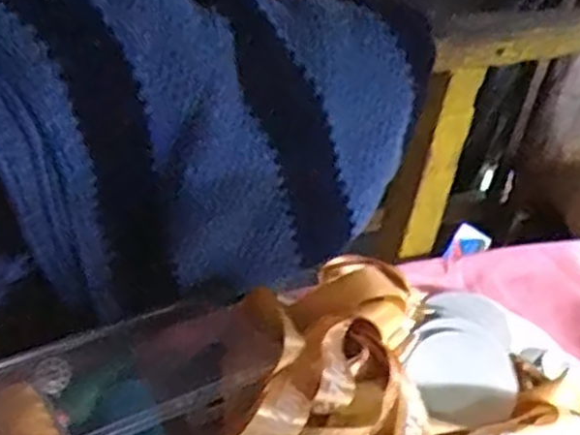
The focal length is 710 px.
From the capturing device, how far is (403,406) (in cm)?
44.6

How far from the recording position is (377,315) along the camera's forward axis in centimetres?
49.5

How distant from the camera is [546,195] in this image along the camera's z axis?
7.114 feet

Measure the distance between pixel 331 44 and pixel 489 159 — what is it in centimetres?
184.7

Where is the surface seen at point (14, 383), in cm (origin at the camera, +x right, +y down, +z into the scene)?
(-16.6, 10.0, 41.8)

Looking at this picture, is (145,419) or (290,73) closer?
(145,419)

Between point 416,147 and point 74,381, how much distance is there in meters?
0.349

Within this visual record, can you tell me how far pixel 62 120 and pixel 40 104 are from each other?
1.9 centimetres

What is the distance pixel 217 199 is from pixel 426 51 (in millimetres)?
192

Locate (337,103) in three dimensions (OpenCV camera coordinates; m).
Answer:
(0.031, -0.075, 0.463)

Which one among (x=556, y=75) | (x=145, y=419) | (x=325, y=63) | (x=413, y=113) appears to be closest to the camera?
(x=145, y=419)

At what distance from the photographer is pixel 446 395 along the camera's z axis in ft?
1.636

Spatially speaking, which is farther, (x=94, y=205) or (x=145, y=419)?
(x=94, y=205)

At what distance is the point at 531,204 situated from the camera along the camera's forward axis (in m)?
2.226

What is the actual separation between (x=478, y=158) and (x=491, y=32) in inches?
65.63

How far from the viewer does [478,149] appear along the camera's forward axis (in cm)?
218.7

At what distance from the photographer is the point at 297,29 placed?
1.518ft

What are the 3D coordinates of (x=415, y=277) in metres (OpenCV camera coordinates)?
(0.116, 0.055, 0.665)

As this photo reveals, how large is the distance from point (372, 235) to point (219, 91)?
0.298 meters

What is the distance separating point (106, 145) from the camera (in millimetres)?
400

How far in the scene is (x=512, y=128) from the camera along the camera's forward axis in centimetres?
214.1

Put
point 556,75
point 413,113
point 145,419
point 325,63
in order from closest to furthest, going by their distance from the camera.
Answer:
point 145,419 < point 325,63 < point 413,113 < point 556,75
